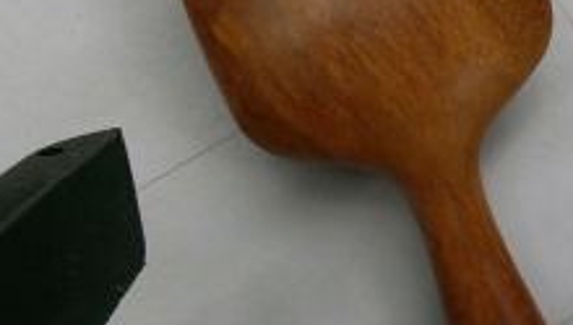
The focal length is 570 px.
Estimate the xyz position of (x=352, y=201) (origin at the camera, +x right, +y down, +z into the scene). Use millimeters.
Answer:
(19, 11, 159)

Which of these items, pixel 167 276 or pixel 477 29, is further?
pixel 167 276

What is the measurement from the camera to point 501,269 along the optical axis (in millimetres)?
125

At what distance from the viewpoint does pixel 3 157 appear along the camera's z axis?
0.178 m

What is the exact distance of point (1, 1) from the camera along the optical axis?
0.618 ft

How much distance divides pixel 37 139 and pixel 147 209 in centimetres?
3.9

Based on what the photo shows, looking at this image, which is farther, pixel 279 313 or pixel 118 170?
pixel 279 313

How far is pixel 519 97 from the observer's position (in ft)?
0.514

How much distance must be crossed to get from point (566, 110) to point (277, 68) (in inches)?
3.35

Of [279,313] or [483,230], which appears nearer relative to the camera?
[483,230]

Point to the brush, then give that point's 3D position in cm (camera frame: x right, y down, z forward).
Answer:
[381, 55], at (2.2, -2.4, 12.7)

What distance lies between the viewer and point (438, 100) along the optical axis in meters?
0.125

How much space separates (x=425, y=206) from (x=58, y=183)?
8.0 centimetres

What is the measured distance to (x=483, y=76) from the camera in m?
0.125

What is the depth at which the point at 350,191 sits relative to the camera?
0.523 ft

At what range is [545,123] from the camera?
0.504ft

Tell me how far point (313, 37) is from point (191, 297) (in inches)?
3.11

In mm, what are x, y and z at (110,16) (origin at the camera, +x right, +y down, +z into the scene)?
(-51, -43, 182)
